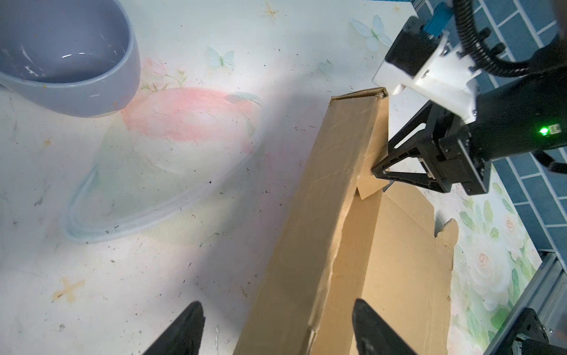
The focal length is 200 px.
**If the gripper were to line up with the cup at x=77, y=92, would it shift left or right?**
left

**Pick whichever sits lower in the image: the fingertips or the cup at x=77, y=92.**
the fingertips

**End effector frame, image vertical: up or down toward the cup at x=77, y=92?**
up

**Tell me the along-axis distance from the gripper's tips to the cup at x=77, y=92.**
about 12.4 cm

